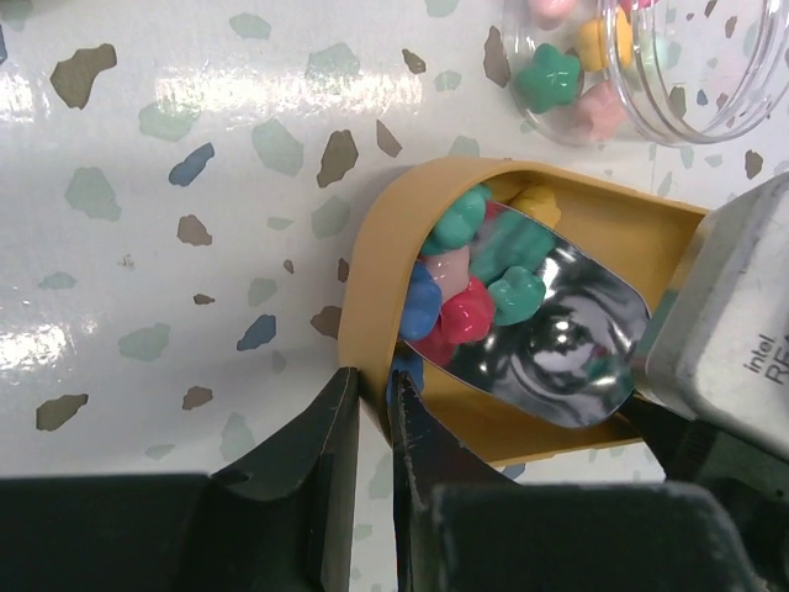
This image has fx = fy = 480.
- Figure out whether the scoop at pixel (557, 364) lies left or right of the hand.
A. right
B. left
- A.
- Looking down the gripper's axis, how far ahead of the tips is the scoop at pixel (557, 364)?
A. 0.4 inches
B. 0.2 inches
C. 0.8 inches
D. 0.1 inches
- C.
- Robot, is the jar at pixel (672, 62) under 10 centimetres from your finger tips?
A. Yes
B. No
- B.
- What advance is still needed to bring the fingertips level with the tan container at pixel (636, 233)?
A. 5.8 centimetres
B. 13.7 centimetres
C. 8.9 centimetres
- C.
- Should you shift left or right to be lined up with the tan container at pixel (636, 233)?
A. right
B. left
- A.
